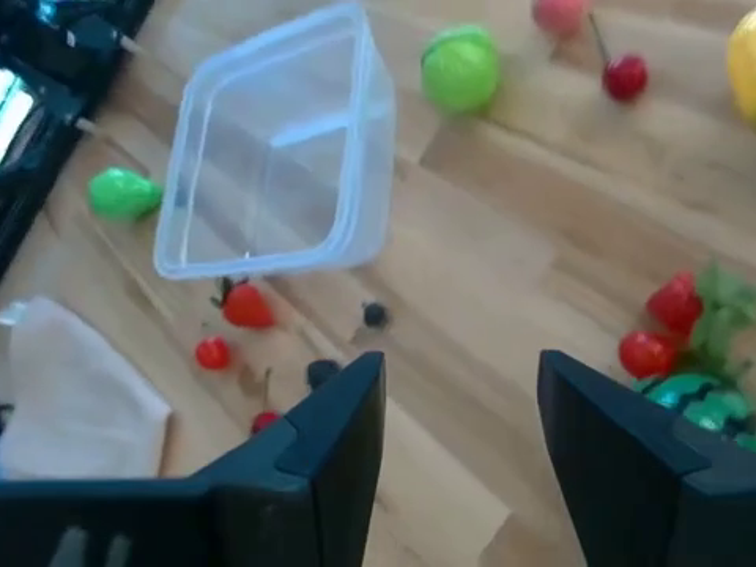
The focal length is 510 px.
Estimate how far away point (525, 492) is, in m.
0.260
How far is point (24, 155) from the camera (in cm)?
61.1
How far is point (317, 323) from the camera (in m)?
0.355
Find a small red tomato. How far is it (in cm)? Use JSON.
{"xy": [646, 347], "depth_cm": 23.4}
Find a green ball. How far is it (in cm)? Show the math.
Position in the image: (460, 62)
Opposite edges: (422, 69), (500, 69)
Apparent size = 500 − 422 = 78 px
Real size ≈ 4.7 cm
Distance from the camera = focal length × real size / apparent size = 510 × 4.7 / 78 = 30.7 cm
